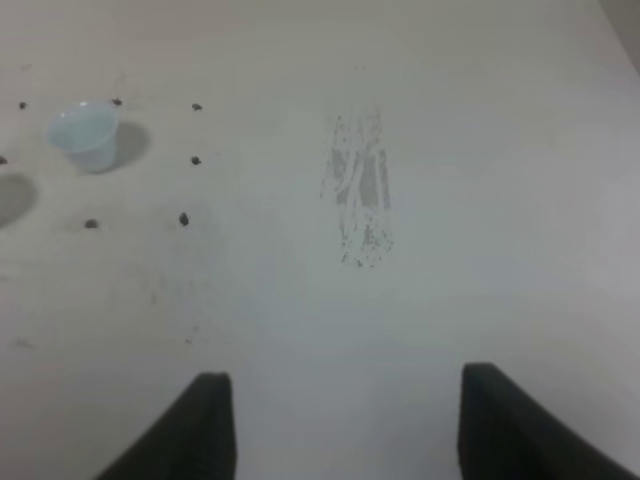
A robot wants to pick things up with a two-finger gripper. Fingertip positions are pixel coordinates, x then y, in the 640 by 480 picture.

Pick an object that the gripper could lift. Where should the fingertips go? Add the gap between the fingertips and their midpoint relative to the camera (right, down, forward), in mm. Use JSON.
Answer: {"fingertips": [[43, 168], [140, 135]], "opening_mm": 81, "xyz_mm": [-187, -77, 504]}

